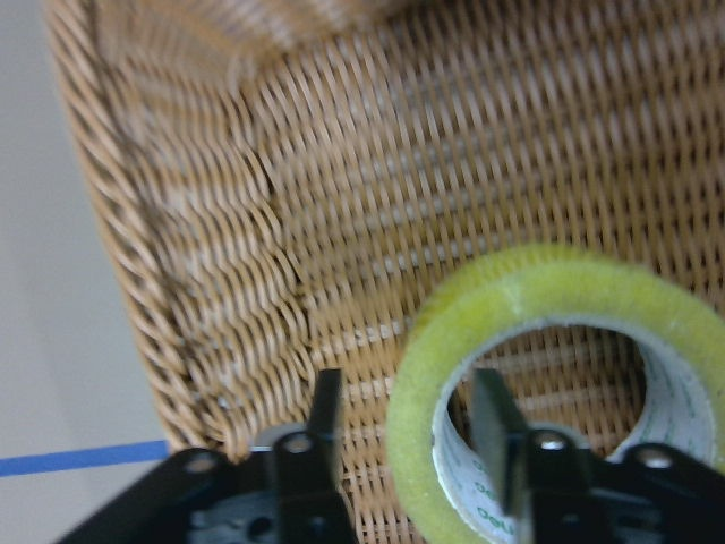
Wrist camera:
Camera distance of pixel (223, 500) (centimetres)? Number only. 10.3
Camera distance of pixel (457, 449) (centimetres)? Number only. 20.8
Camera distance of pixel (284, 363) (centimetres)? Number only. 23.0
